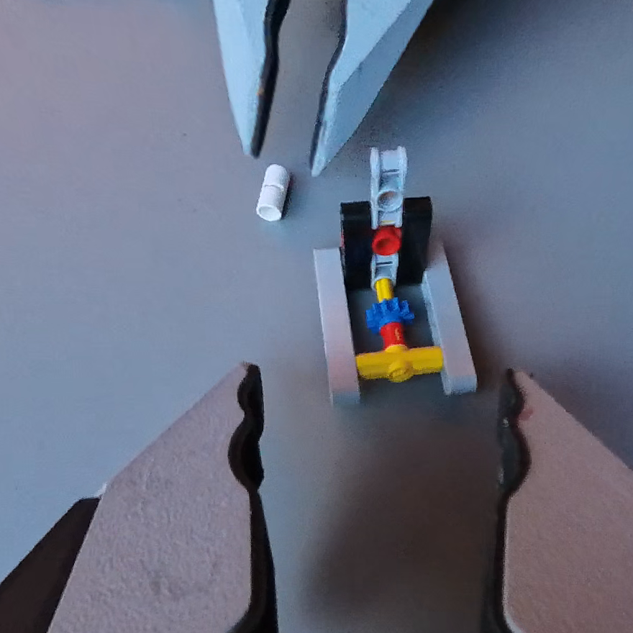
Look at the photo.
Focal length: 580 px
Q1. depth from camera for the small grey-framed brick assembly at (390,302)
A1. 169 millimetres

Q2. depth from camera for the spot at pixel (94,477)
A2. 159 millimetres

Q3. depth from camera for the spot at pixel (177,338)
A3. 180 millimetres

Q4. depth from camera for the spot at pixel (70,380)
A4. 174 millimetres

